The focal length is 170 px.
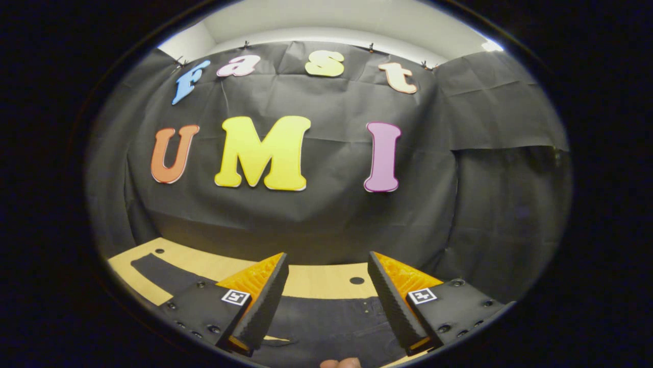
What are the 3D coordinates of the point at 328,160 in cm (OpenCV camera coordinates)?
(0.7, -11.4, 58.2)

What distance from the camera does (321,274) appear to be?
0.527 metres

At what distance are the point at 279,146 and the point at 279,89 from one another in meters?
0.315

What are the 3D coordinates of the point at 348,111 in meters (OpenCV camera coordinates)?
(0.090, -0.362, 0.610)

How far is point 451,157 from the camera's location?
644mm

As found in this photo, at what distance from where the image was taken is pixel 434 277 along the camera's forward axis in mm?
653

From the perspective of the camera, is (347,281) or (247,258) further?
(247,258)

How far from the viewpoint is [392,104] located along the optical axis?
0.626 metres

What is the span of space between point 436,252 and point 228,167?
1.034 m

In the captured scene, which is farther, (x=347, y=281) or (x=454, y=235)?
(x=454, y=235)

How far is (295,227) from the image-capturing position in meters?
0.567

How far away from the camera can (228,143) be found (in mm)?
527

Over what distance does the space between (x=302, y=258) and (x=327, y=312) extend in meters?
0.310

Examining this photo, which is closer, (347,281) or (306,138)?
(347,281)

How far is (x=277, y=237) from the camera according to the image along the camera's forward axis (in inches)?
22.33

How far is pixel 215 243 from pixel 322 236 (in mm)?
461

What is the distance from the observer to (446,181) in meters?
0.636

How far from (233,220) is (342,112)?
0.639 meters

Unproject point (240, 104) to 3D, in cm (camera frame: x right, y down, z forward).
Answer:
(-36.8, -40.4, 54.0)

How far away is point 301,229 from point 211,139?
546mm

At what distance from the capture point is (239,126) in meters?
0.534
